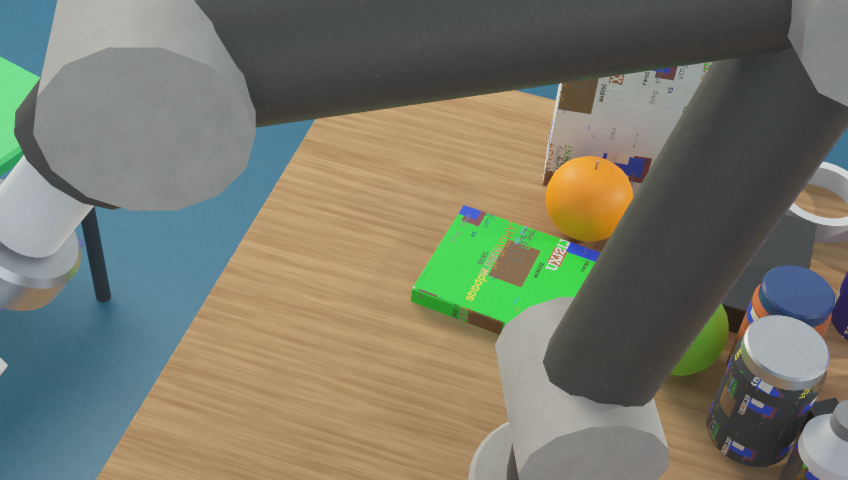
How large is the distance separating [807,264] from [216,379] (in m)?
0.547

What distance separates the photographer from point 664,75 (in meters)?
1.058

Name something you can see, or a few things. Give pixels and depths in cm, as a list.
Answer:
- jar [768, 390]: 88.2 cm

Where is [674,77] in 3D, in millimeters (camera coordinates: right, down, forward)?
(228, -148, 1058)

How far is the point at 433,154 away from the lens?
1.197 meters

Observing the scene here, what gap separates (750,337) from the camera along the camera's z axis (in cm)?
89.4

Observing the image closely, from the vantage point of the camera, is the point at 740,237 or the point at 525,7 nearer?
the point at 525,7

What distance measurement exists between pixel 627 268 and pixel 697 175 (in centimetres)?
8.3

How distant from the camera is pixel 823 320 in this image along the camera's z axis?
93.1 centimetres

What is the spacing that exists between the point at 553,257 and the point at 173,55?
616 millimetres

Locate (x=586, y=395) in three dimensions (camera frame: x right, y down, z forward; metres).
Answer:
(0.105, 0.101, 0.755)

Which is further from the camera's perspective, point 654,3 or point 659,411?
point 659,411

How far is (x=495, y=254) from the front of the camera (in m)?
1.078

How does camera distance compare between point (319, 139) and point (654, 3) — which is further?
point (319, 139)

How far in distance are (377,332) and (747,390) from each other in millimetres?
320

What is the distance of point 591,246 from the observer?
1119mm

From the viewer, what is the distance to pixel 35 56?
2689mm

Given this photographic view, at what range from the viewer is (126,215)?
234.7 centimetres
